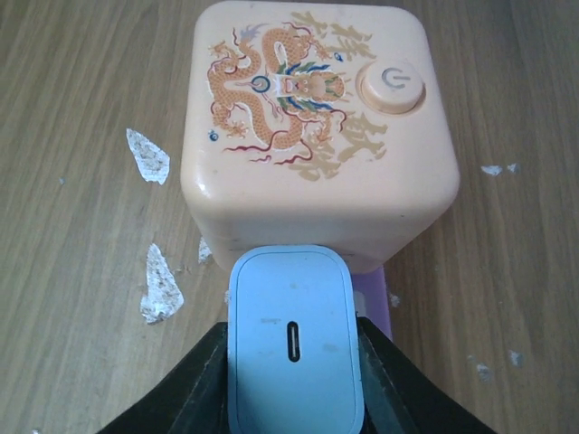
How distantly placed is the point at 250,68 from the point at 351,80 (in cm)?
2.2

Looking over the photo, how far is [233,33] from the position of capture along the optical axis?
0.258 feet

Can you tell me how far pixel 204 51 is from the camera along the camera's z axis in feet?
0.25

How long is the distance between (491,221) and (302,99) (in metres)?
0.13

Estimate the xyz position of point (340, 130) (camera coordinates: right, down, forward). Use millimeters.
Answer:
(10, -17, 70)

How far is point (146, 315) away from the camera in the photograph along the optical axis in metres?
0.15

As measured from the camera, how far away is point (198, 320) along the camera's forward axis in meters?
0.15

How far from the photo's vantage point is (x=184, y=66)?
19.2cm

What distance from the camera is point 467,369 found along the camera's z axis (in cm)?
13.9

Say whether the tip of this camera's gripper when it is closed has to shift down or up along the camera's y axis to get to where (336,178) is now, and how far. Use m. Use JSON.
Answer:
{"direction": "up", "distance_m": 0.040}

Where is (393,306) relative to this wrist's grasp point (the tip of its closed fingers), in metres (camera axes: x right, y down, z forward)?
(0.043, 0.004, 0.052)

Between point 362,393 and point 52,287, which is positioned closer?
point 362,393

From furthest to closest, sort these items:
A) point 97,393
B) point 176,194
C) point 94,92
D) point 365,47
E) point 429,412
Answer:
point 94,92, point 176,194, point 97,393, point 365,47, point 429,412

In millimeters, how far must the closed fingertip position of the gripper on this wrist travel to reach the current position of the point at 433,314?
78

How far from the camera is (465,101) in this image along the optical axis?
0.18m

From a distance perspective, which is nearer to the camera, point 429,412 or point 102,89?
point 429,412

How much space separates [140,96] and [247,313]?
0.509ft

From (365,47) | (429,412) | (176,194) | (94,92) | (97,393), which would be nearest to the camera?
(429,412)

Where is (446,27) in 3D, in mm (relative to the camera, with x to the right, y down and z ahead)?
(89, -109, 201)

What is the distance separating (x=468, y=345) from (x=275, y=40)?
13.4 centimetres

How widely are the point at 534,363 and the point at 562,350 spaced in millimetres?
13

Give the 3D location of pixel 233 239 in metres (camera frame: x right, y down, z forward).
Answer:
(-0.013, 0.005, 0.079)

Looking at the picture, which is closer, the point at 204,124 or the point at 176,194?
the point at 204,124

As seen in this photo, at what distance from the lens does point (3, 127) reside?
180 mm

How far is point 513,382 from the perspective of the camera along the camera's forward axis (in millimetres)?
137

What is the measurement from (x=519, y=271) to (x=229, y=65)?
14.7cm

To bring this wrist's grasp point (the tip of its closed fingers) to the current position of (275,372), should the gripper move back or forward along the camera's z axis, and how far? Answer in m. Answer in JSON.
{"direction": "back", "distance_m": 0.023}
